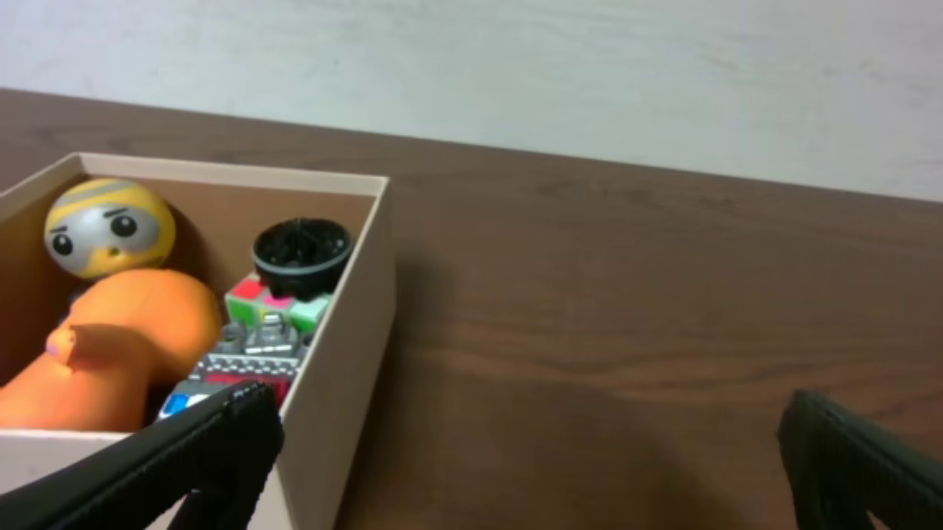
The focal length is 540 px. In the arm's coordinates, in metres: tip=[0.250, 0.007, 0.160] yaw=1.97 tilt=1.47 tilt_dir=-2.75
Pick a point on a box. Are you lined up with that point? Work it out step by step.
Box: at (228, 200)
Where the gripper would land if it went straight down: below the image
Offset right in the image ≈ -0.172 m
Offset up in the image ≈ 0.213 m
Image right, in the arm's axes = (cos(yaw), sin(yaw)) = (cos(1.97), sin(1.97)) = (-0.389, 0.921)
Image up, in the arm's axes = (-sin(yaw), cos(yaw)) = (-0.921, -0.389)
Move = offset right × image right + offset up × image up = -0.172 × (-0.389, 0.921) + 0.213 × (-0.921, -0.389) = (-0.129, -0.241) m
New position = tip + move = (0.250, 0.007) + (-0.129, -0.241) = (0.121, -0.234) m
Length of the move = √((-0.129)² + (-0.241)²) = 0.273 m
Lined up (within 0.02 m)? 0.273 ≥ 0.02, so no
